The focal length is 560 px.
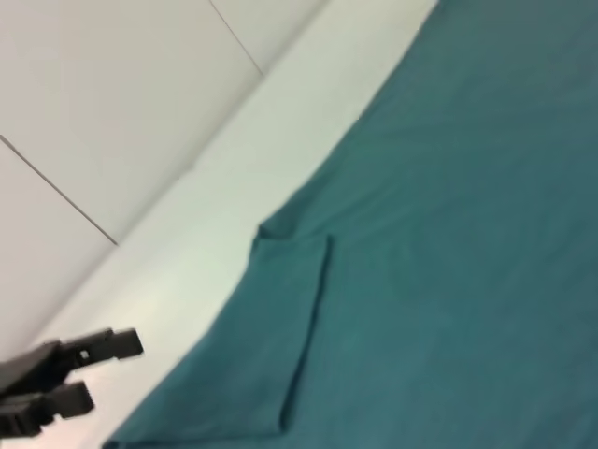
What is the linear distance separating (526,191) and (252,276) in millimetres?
246

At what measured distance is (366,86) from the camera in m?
0.700

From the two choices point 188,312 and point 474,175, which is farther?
point 188,312

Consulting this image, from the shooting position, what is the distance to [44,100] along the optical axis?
77.6 cm

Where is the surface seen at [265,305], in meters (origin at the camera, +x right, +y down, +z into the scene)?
(-0.033, 0.067, 0.485)

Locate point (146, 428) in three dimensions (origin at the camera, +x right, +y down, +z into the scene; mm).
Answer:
(-127, 162, 458)

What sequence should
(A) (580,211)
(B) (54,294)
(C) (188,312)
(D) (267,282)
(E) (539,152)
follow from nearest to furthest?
(A) (580,211), (E) (539,152), (D) (267,282), (C) (188,312), (B) (54,294)

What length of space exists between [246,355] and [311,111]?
1.302 ft

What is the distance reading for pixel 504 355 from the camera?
1.052ft

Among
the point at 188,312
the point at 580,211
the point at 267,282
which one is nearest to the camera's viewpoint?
the point at 580,211

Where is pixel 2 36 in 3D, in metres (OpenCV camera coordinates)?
(-0.389, -0.246, 0.735)

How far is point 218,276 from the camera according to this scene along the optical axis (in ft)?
1.949

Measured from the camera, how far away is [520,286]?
0.347 meters

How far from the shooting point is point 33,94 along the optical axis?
2.514 feet

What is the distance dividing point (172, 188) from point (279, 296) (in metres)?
0.448

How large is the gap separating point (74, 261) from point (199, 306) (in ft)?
1.105

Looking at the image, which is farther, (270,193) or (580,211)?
(270,193)

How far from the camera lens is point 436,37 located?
2.188ft

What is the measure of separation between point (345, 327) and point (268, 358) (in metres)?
0.067

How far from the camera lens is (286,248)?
525 millimetres

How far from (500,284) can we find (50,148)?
655 mm

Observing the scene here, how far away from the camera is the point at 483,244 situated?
1.280 ft

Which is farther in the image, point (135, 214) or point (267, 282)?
point (135, 214)
